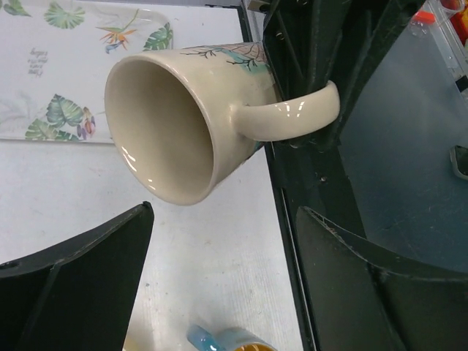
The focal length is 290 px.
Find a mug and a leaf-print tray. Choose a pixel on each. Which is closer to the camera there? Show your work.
Mug: at (235, 339), depth ≈ 33.6 cm
Leaf-print tray: at (62, 45), depth ≈ 52.7 cm
Comparison: 33.6 < 52.7
Closer: mug
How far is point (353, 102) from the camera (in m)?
0.158
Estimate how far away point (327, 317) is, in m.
0.099
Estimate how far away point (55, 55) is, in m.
0.517
